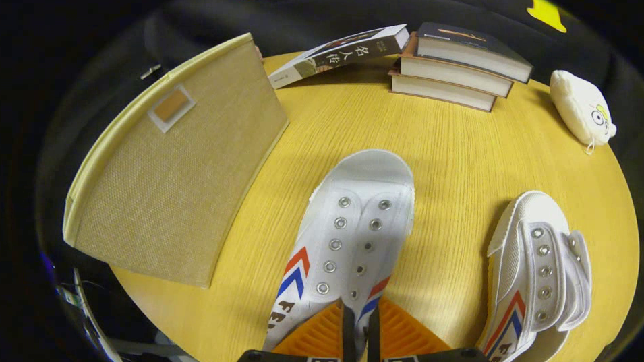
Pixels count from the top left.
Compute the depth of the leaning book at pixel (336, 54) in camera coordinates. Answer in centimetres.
29.7 centimetres
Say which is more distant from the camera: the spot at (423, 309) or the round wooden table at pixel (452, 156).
the round wooden table at pixel (452, 156)
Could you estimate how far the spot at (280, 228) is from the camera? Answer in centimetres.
22.3 centimetres
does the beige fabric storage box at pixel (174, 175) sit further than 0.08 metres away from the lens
yep
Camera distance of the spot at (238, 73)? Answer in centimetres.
19.8 centimetres
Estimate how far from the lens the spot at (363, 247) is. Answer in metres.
0.141 metres
